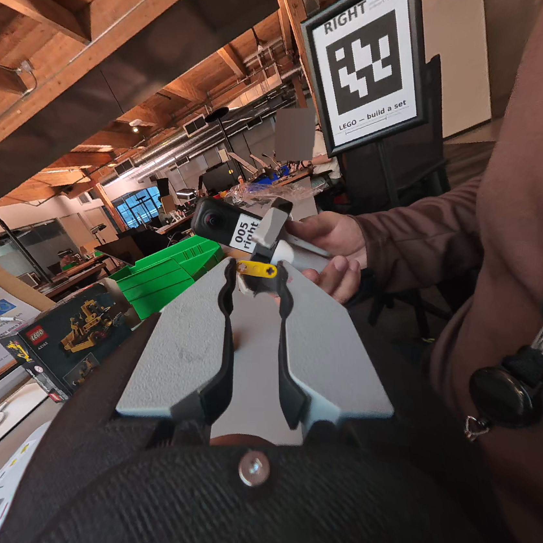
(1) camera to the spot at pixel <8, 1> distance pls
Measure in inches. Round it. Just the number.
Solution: 95
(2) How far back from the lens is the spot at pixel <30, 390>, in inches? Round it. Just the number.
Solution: 17
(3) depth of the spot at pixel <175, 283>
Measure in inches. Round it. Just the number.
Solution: 20
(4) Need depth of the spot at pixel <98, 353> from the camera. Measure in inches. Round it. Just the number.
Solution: 16
